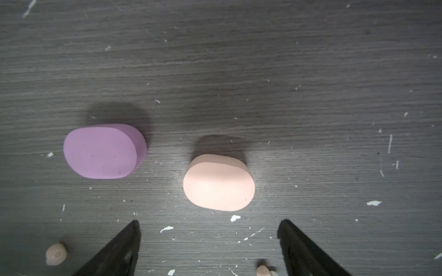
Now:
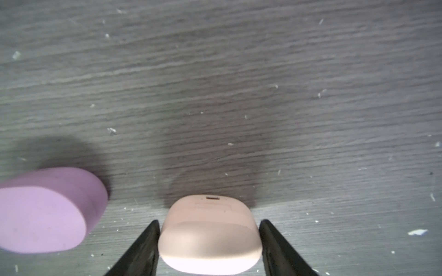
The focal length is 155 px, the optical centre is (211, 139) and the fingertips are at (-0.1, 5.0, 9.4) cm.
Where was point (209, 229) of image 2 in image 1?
[220, 170]
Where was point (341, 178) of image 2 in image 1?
[313, 151]
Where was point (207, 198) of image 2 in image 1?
[218, 155]
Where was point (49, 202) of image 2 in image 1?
[117, 139]
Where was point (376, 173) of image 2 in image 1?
[338, 149]
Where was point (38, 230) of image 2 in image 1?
[105, 159]
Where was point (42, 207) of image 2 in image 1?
[112, 142]
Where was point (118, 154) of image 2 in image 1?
[158, 119]
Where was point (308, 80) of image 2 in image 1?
[289, 78]
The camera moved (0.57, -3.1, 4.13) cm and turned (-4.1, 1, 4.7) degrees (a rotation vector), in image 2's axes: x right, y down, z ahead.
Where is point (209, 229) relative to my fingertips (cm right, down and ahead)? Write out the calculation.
Same point in image 1: (220, 170)
Lens distortion: small
Corrected for the turn = (220, 170) rotated by (4.1, -1, -4.7) degrees = (219, 158)
Shift in y = 158 - 229 = -71 px
Pixels from centre = 158 - 139 = 19 px
Depth = (focal length × move down - pixels from centre × move ahead) / shift = (155 × (-3.1) - 19 × 4.13) / (-71) = (-480.5 - 78.47) / (-71) = -558.97 / (-71) = 7.9 cm
Right of the camera ≈ -0.1 cm
Down from the camera ≈ 4.3 cm
Offset = (right, down, depth) - fingertips = (-0.1, 4.3, 7.9) - (-0.1, 5.0, 9.4) = (0.0, -0.7, -1.5) cm
Is that point where the fingertips would close? maybe
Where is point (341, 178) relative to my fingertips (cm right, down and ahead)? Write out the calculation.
Same point in image 1: (313, 151)
Lens distortion: small
Corrected for the turn = (313, 151) rotated by (4.1, -1, -4.7) degrees = (309, 132)
Shift in y = 132 - 178 = -46 px
Pixels from centre = 132 - 139 = -7 px
Depth = (focal length × move down - pixels from centre × move ahead) / shift = (155 × (-3.1) - (-7) × 4.13) / (-46) = (-480.5 - (-28.91)) / (-46) = -451.59 / (-46) = 9.8 cm
Right of the camera ≈ 8.3 cm
Down from the camera ≈ 2.3 cm
Offset = (right, down, depth) - fingertips = (8.3, 2.3, 9.8) - (-0.1, 5.0, 9.4) = (8.4, -2.7, 0.4) cm
Is that point where the fingertips would close? no
